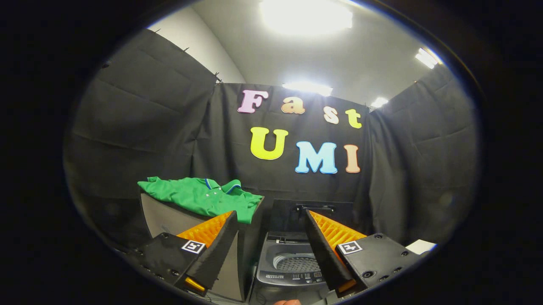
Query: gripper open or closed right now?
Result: The gripper is open.
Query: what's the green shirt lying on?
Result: It's lying on top of a grey box-like stand.
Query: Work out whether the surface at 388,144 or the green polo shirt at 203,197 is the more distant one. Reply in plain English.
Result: The surface at 388,144.
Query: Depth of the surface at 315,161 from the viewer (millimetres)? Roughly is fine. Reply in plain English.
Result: Around 1132 millimetres.
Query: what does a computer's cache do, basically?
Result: It keeps frequently used data close by so it can be fetched faster.
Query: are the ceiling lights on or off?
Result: The ceiling lights are on.
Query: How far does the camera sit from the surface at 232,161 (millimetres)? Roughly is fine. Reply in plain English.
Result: It's about 1109 millimetres away.
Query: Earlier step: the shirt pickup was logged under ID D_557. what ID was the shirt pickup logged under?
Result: The shirt pickup was logged under D_557.
